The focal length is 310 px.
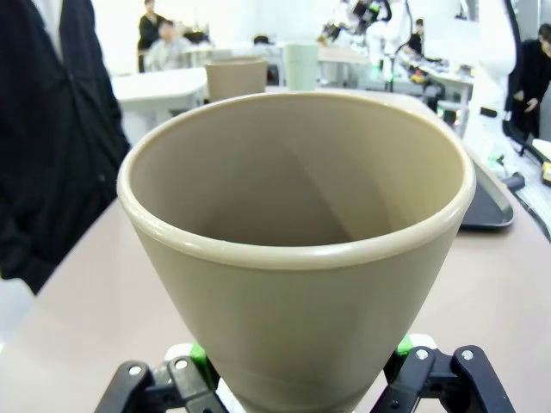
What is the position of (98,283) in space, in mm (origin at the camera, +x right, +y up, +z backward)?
(-176, -71, -274)

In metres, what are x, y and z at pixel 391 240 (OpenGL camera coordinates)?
(0.020, -0.005, -0.051)

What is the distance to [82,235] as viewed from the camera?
533 millimetres

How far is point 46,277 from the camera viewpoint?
18.57 inches

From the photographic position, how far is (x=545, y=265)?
27.0cm

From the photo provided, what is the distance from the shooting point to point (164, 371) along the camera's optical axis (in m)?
0.09

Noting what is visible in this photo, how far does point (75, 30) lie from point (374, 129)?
656 millimetres

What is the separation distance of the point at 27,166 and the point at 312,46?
65.0cm

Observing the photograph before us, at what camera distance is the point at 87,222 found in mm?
541

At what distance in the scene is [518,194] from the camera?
2.248ft

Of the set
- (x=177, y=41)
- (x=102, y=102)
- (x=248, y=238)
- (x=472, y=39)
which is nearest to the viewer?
(x=248, y=238)

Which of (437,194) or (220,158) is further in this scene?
(220,158)

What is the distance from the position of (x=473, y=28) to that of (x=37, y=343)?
2622mm

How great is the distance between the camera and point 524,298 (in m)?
0.24

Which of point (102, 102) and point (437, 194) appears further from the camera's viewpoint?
point (102, 102)

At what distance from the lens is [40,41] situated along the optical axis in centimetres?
36.3

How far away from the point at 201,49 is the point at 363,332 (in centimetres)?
366.4

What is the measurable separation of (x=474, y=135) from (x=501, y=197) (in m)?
0.52

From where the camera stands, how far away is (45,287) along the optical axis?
10.38 inches

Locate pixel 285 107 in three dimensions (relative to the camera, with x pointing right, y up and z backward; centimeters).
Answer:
(0.4, 3.8, -11.0)

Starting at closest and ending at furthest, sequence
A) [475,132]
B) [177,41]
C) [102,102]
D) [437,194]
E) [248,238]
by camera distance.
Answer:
[437,194] < [248,238] < [102,102] < [475,132] < [177,41]

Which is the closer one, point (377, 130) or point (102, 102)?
point (377, 130)

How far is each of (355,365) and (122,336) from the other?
0.22 m
